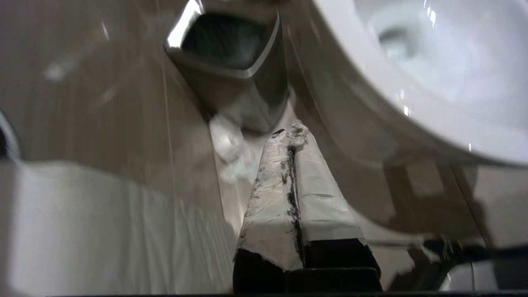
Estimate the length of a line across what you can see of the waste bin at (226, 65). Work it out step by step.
Real span ≈ 28.1 cm
Edge pixels: (169, 57), (285, 75)
Span in the image = √((285 − 169)² + (75 − 57)²) = 117 px
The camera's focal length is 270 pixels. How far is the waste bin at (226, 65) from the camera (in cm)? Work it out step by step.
Distance = focal length × real span ÷ span in the image = 270 × 28.1 ÷ 117 = 64.8 cm
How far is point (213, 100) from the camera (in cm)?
70.2
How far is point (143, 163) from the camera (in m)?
0.414
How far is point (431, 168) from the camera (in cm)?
68.4
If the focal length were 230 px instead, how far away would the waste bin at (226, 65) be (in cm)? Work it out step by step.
Distance = focal length × real span ÷ span in the image = 230 × 28.1 ÷ 117 = 55.2 cm
